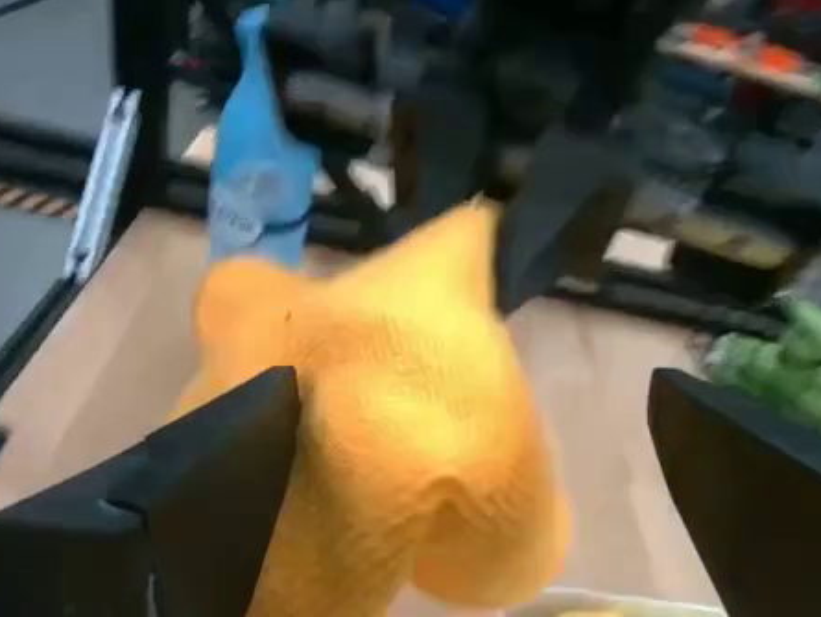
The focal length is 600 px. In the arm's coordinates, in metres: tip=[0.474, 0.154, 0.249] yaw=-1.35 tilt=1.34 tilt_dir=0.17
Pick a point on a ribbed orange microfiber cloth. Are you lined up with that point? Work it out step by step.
Ribbed orange microfiber cloth: at (423, 505)
Going straight down, the gripper lands at: (476, 394)
Gap right in the picture ≈ -0.008 m
Gap up in the picture ≈ -0.018 m
Picture right, in the arm's axes = (cos(yaw), sin(yaw)) = (cos(-1.35), sin(-1.35)) = (0.219, -0.976)
Picture up, in the arm's axes = (-sin(yaw), cos(yaw)) = (0.976, 0.219)
Move = gap right · picture right + gap up · picture up = -0.008 · (0.219, -0.976) + (-0.018) · (0.976, 0.219) = (-0.019, 0.004) m
Goal = tip + move = (0.474, 0.154) + (-0.019, 0.004) = (0.455, 0.158) m
Length of the move = √((-0.019)² + 0.004²) = 0.019 m
Lined up (within 0.02 m)? 0.019 < 0.02, so yes
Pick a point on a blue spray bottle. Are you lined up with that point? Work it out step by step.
Blue spray bottle: at (262, 165)
Going straight down, the gripper lands at: (476, 394)
Gap right in the picture ≈ -0.082 m
Gap up in the picture ≈ 0.223 m
Picture right, in the arm's axes = (cos(yaw), sin(yaw)) = (cos(-1.35), sin(-1.35)) = (0.219, -0.976)
Picture up, in the arm's axes = (-sin(yaw), cos(yaw)) = (0.976, 0.219)
Move = gap right · picture right + gap up · picture up = -0.082 · (0.219, -0.976) + 0.223 · (0.976, 0.219) = (0.200, 0.129) m
Goal = tip + move = (0.474, 0.154) + (0.200, 0.129) = (0.674, 0.283) m
Length of the move = √(0.200² + 0.129²) = 0.238 m
Lined up (within 0.02 m)? 0.238 ≥ 0.02, so no
